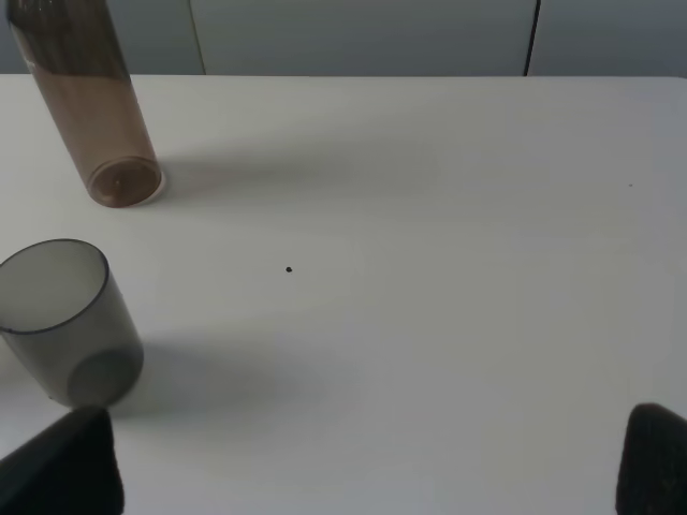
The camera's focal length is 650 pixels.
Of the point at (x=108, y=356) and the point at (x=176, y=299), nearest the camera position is the point at (x=108, y=356).
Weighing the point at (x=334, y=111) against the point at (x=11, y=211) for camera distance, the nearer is the point at (x=11, y=211).
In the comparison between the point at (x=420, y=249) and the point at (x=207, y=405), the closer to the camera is the point at (x=207, y=405).
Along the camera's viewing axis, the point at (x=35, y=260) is 0.397 m out.
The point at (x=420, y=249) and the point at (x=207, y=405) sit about 0.197 m from each other.
